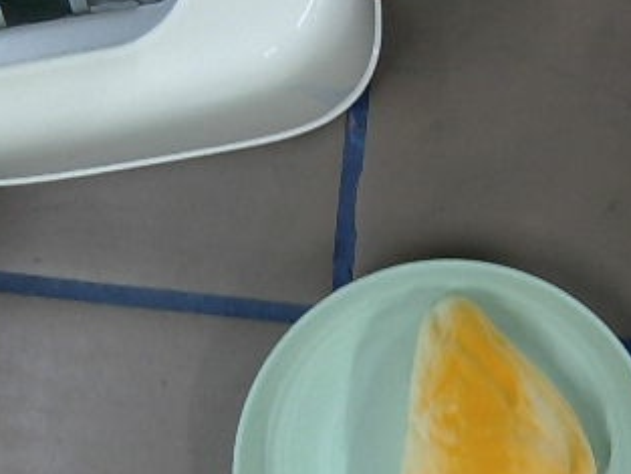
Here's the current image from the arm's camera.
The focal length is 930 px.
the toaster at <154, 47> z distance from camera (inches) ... 11.4
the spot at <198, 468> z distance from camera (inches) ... 18.1
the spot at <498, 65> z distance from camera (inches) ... 17.2
